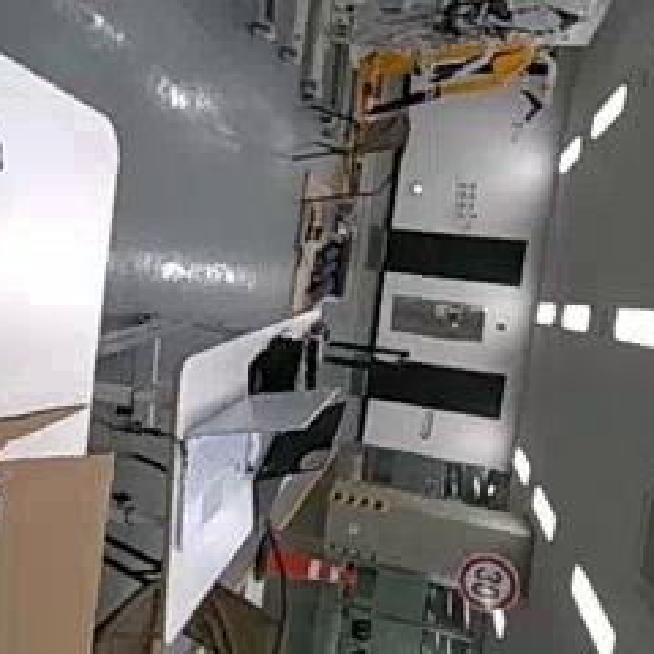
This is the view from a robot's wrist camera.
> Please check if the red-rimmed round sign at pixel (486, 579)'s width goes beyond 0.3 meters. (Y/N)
Y
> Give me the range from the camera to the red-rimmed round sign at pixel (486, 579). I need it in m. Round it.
4.8 meters
